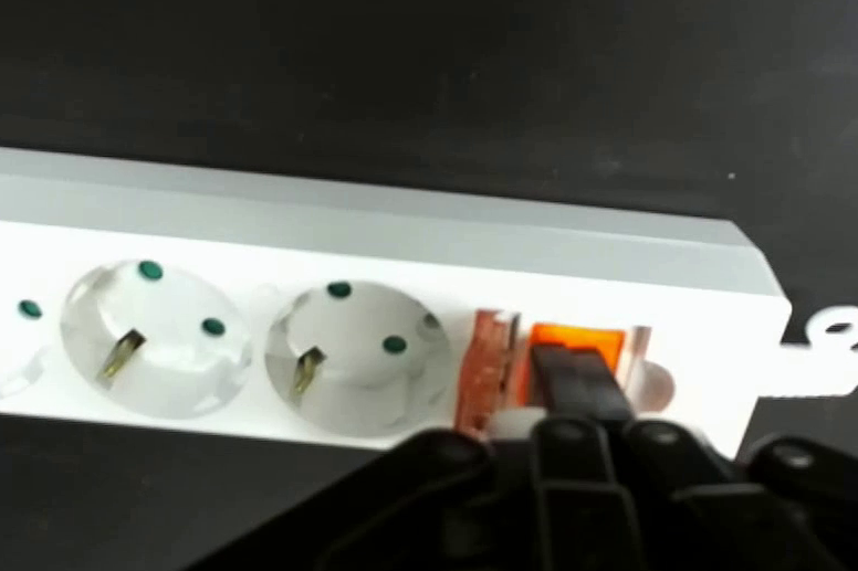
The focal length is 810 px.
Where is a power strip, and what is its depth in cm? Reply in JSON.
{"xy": [58, 247], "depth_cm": 16.0}
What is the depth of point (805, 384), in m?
0.194
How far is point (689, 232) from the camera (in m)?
0.184
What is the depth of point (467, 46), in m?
0.174
